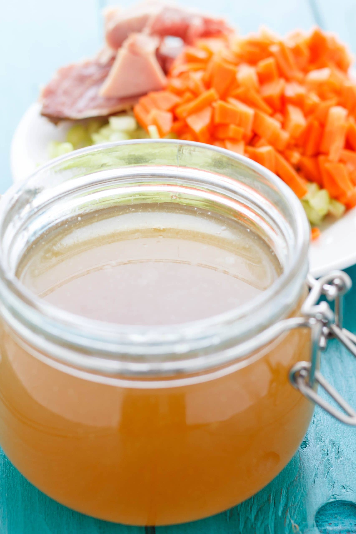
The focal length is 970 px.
Operator: Longest visible extent of the diced carrot at (334,133)?
a. 1.2 cm
b. 2.5 cm
c. 5.5 cm
Robot: b
Operator: Give me the width of the diced carrot at (334,133), please.
Robot: 1.0 cm
